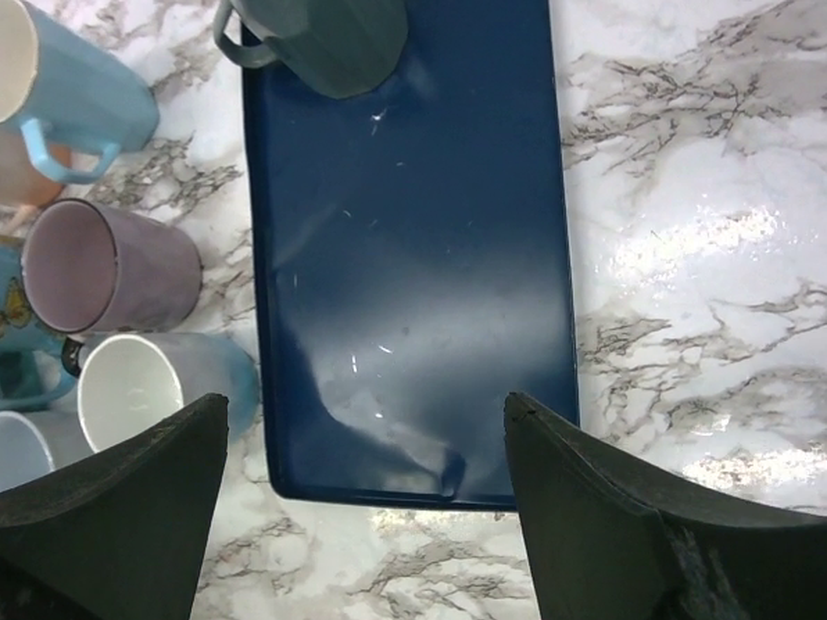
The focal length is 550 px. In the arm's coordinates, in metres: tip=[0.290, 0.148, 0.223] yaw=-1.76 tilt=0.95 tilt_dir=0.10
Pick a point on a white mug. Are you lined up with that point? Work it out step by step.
White mug: pixel (138, 377)
Spot straight below the gripper: (502, 373)
Gap right in the image ≈ -0.243 m
Gap up in the image ≈ -0.002 m
Image right, in the arm's axes = (cos(yaw), sin(yaw)) = (cos(-1.76), sin(-1.76)) = (-0.188, -0.982)
Image up, in the arm's axes = (-sin(yaw), cos(yaw)) = (0.982, -0.188)
Move = gap right × image right + gap up × image up = -0.243 × (-0.188, -0.982) + (-0.002) × (0.982, -0.188) = (0.044, 0.239) m
New position = tip + move = (0.290, 0.148) + (0.044, 0.239) = (0.334, 0.387) m
Distance to move = √(0.044² + 0.239²) = 0.243 m
Lined up (within 0.02 m)? 0.243 ≥ 0.02, so no
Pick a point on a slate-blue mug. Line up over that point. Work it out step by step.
Slate-blue mug: pixel (27, 76)
Spot straight below the gripper: (502, 373)
Gap right in the image ≈ -0.263 m
Gap up in the image ≈ 0.186 m
Image right, in the arm's axes = (cos(yaw), sin(yaw)) = (cos(-1.76), sin(-1.76)) = (-0.188, -0.982)
Image up, in the arm's axes = (-sin(yaw), cos(yaw)) = (0.982, -0.188)
Move = gap right × image right + gap up × image up = -0.263 × (-0.188, -0.982) + 0.186 × (0.982, -0.188) = (0.232, 0.223) m
New position = tip + move = (0.290, 0.148) + (0.232, 0.223) = (0.522, 0.371) m
Distance to move = √(0.232² + 0.223²) = 0.322 m
Lined up to begin with (within 0.02 m)? 0.322 ≥ 0.02, so no
